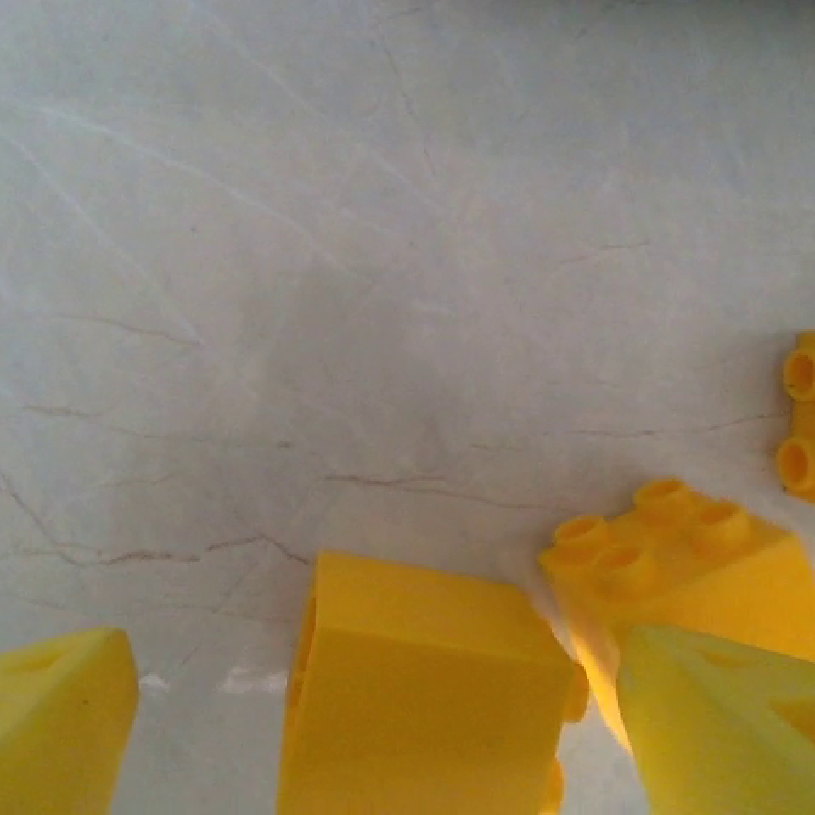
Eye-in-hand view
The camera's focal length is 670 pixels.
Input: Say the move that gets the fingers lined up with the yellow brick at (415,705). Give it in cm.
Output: right: 0.5 / down: 0.6
